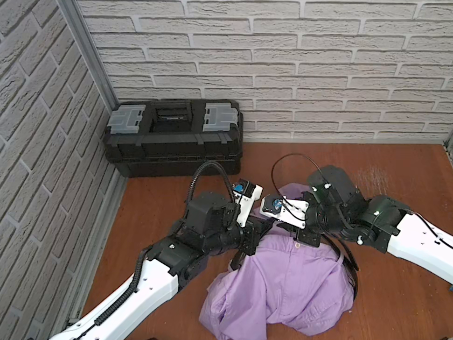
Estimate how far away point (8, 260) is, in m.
0.702
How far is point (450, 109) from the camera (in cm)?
116.6
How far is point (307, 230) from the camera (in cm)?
66.0
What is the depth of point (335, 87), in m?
1.100
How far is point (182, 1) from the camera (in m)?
0.890
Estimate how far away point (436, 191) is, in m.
1.099
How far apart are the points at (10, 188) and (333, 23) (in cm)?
87.4
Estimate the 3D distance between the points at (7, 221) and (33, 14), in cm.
46.7
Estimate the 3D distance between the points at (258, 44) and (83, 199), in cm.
68.4
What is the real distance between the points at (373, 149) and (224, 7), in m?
0.687
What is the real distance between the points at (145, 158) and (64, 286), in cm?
40.7
